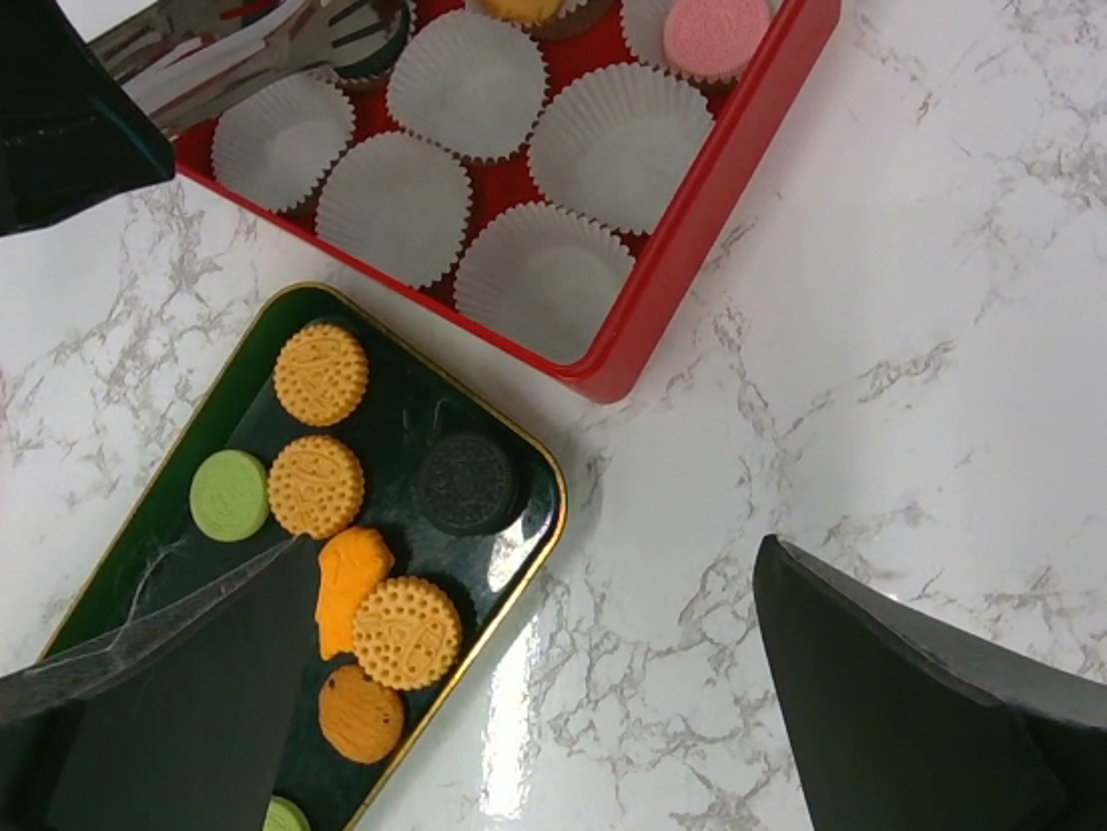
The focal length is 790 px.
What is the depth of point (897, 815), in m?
0.09
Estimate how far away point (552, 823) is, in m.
0.33
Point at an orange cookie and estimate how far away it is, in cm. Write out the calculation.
Location: (406, 621)
Endpoints: (407, 579), (407, 689)
Apparent size = 689 - 579 = 110 px
Actual size ≈ 4.8 cm
Distance from the camera = focal length × actual size / apparent size = 790 × 4.8 / 110 = 34.5 cm
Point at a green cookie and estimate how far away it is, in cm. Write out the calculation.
Location: (227, 494)
Endpoints: (229, 450), (229, 540)
Apparent size = 540 - 450 = 90 px
Actual size ≈ 4.4 cm
Distance from the camera = focal length × actual size / apparent size = 790 × 4.4 / 90 = 38.6 cm
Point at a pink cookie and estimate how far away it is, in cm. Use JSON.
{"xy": [716, 27], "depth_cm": 32.6}
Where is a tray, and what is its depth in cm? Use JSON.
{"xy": [159, 559], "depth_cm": 39.7}
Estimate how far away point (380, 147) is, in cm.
35.4
